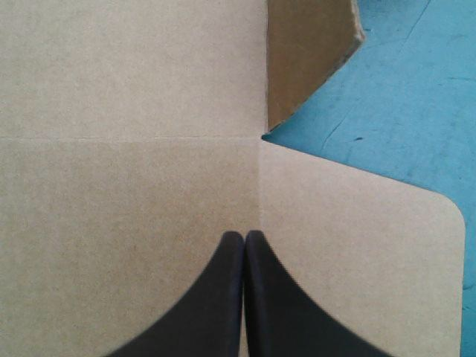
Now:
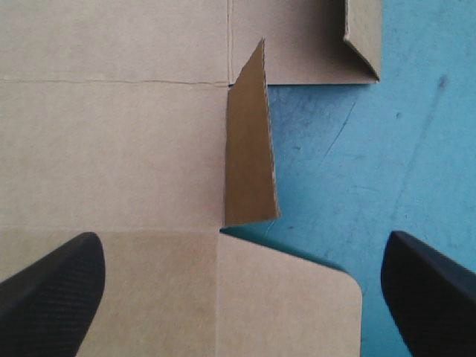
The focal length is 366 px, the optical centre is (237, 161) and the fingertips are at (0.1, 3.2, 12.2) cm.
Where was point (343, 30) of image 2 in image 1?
out of view
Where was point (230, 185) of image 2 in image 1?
[275, 69]
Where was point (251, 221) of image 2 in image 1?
[307, 95]
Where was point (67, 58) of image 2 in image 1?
out of view
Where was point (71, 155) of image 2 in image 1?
[72, 51]
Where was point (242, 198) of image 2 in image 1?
[294, 71]
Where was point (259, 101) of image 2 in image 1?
out of view
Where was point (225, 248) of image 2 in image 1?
[270, 160]
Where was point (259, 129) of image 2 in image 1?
out of view
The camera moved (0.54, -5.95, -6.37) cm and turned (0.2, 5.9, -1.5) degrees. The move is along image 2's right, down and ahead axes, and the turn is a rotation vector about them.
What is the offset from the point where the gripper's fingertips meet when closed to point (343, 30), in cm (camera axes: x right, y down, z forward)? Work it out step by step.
Match in image 1: out of view, so can't triangulate
Depth by eye ≈ 25.9 cm
Right of the camera ≈ 7.5 cm
Down from the camera ≈ -9.1 cm
Offset = (right, down, depth) - fingertips = (7.5, -9.1, 25.9) - (0.1, 3.2, 12.2) = (7.4, -12.3, 13.7) cm
Would the fingertips close on that exact spot? no
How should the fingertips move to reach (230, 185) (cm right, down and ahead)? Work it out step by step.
Match in image 1: (275, 69)
Lens distortion: small
With the camera's turn undone = (275, 69) rotated by (-0.2, -5.9, 1.5) degrees = (240, 71)
Shift in y = 71 - 185 = -114 px
Pixels from centre = 71 - 161 = -90 px
Depth = (focal length · move down - pixels from centre · move ahead) / shift = (366 · (-5.95) - (-90) · (-6.37)) / (-114) = (-2177.7 - 573.3) / (-114) = -2751 / (-114) = 24.1 cm
Right of the camera = (x - centre x) · depth / focal length = (230 - 237) · 24.1 / 366 = -0.5 cm
Down from the camera = (y - centre y) · depth / focal length = (185 - 161) · 24.1 / 366 = 1.6 cm
Offset = (right, down, depth) - fingertips = (-0.5, 1.6, 24.1) - (0.1, 3.2, 12.2) = (-0.6, -1.6, 11.9) cm
Would the fingertips close on that exact spot? no
